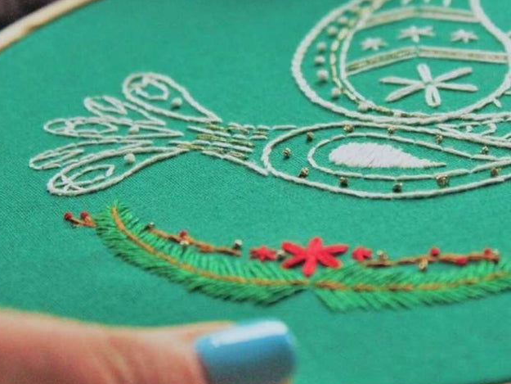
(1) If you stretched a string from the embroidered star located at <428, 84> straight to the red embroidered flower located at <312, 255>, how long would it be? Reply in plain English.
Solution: Measured in 3D, the distance from the embroidered star located at <428, 84> to the red embroidered flower located at <312, 255> is 6cm.
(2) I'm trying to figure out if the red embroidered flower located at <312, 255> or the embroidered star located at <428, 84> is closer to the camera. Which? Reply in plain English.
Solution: Between the embroidered star located at <428, 84> and the red embroidered flower located at <312, 255>, the nearer to the camera turns out to be the red embroidered flower.
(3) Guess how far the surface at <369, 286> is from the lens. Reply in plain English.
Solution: The camera sees the surface at <369, 286> at a depth of 24cm.
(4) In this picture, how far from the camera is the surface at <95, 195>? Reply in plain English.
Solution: From the viewpoint of this photo, the surface at <95, 195> is 27cm away.
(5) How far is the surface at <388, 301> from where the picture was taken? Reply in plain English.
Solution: The surface at <388, 301> has a depth from the camera of 24cm.
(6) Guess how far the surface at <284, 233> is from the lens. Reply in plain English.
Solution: Measured from the camera, the surface at <284, 233> is 25cm away.
